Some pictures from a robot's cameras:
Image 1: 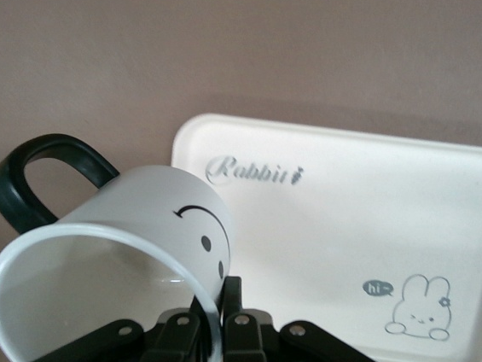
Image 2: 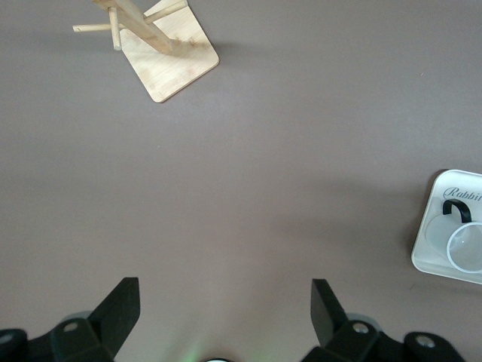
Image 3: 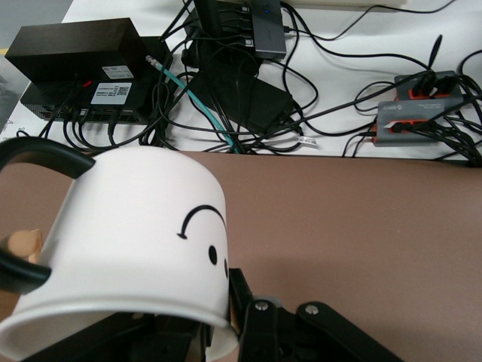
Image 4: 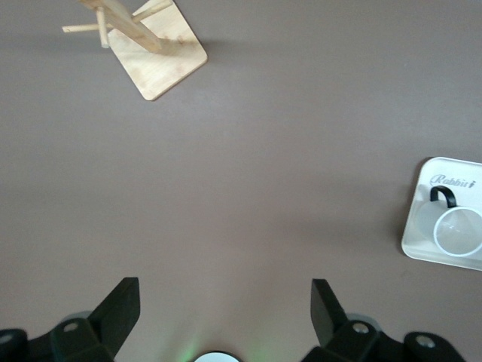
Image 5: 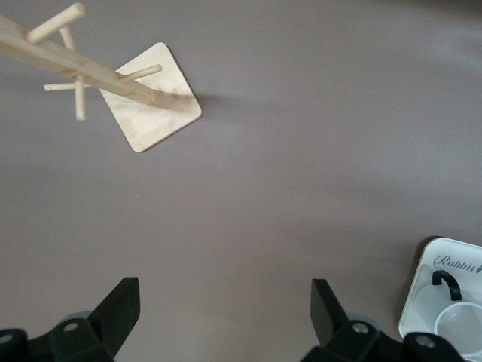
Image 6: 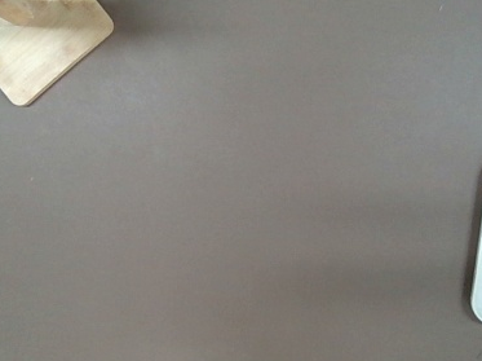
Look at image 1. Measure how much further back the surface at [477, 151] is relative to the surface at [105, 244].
About 98 millimeters
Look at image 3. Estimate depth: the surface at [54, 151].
About 121 millimeters
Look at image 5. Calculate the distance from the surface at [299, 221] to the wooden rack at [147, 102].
About 377 millimeters
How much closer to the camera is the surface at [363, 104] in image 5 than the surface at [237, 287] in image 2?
125 millimeters
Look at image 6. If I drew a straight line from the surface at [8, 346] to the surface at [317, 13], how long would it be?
About 586 millimeters
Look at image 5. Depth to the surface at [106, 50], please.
About 578 millimeters
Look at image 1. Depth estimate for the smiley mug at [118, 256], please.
About 188 millimeters
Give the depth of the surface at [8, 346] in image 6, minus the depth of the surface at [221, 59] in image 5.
93 millimeters
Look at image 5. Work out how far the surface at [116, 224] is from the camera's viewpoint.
About 615 millimeters
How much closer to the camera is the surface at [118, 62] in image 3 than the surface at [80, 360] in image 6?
139 millimeters
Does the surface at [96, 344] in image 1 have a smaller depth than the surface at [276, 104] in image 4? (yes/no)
Yes
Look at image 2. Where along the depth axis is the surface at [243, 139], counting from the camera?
About 608 millimeters
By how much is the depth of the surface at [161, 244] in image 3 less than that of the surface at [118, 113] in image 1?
189 millimeters
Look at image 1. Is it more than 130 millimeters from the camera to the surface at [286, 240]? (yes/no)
Yes
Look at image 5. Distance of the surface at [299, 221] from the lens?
About 573 millimeters
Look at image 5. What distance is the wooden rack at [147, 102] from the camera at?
About 564 millimeters
